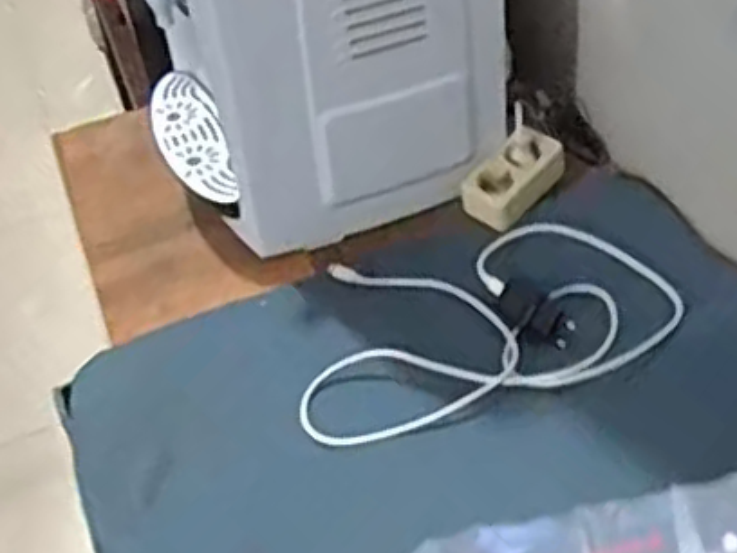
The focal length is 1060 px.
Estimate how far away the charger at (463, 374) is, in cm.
93.7
